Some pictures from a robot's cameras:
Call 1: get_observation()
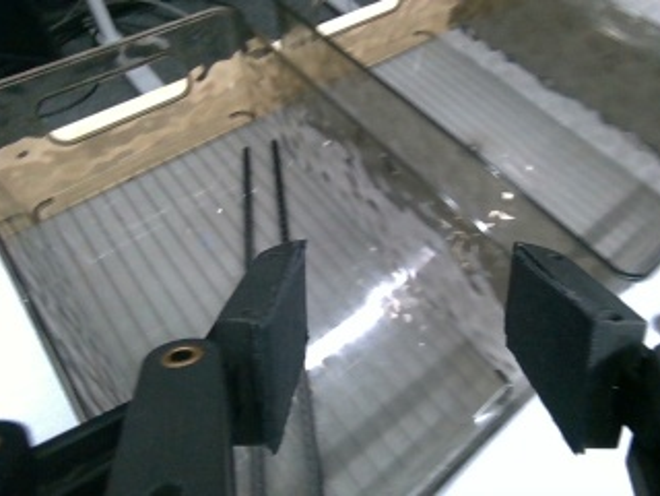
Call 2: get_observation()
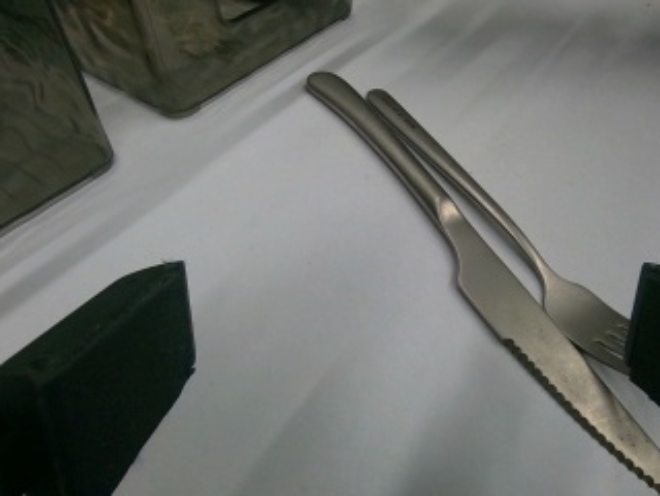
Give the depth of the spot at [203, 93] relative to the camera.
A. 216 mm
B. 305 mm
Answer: A.
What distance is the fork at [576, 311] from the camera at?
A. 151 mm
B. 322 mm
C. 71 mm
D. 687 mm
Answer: A.
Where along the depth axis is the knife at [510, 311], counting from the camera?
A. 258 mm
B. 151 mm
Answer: B.
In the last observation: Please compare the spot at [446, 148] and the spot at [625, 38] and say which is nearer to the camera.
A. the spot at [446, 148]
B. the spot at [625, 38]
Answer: A.
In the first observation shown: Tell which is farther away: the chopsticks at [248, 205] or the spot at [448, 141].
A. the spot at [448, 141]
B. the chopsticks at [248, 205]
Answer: B.
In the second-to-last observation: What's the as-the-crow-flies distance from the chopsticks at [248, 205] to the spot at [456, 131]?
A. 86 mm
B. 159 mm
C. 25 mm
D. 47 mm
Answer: B.
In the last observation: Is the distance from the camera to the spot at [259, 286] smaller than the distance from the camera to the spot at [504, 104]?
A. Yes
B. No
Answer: A.
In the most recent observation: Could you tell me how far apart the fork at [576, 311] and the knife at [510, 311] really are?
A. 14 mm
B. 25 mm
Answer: B.
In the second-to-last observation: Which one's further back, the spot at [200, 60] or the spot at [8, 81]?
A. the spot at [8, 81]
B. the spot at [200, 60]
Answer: B.
